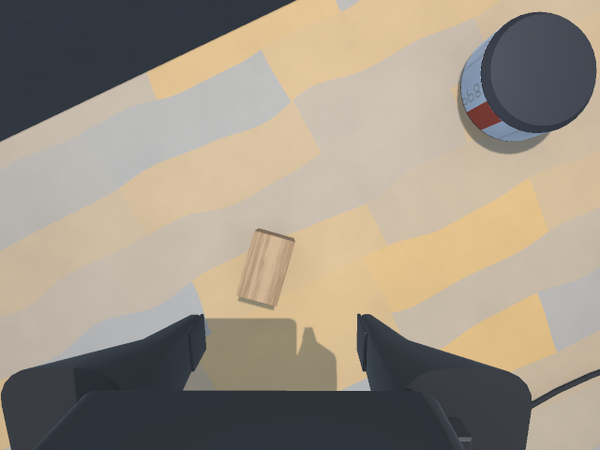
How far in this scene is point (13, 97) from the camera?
683 mm

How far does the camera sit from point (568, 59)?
22.3 cm

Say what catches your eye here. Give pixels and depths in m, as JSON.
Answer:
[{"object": "can", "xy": [529, 77], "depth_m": 0.222}, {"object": "block", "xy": [265, 266], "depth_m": 0.220}]

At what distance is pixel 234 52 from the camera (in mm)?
247

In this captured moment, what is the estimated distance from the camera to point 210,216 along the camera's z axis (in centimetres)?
25.1

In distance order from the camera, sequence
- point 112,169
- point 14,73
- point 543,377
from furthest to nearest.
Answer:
point 14,73 > point 543,377 > point 112,169

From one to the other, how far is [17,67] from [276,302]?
0.751 metres

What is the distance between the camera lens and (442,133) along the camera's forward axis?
0.842 ft

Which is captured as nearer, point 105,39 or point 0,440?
point 0,440

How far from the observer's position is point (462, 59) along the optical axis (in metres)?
0.255

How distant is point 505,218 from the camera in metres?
0.262

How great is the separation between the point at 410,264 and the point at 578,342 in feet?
0.527

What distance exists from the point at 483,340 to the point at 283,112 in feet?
0.819

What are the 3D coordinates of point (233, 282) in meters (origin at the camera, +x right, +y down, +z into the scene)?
(-0.053, 0.046, 0.254)

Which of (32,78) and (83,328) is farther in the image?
(32,78)

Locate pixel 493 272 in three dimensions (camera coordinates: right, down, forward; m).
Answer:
(0.160, 0.039, 0.263)

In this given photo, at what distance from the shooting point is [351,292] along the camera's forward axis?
0.849ft

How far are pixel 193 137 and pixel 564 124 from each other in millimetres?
274
